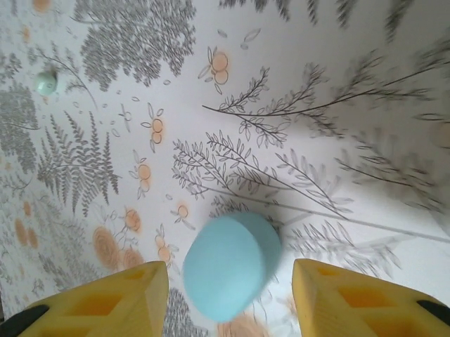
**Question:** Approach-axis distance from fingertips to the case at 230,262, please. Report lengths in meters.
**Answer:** Looks like 0.027 meters.

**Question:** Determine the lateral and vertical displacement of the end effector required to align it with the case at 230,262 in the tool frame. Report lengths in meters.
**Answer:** You'd move 0.001 meters to the right and 0.021 meters down.

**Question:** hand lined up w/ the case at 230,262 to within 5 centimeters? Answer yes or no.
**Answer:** Yes.

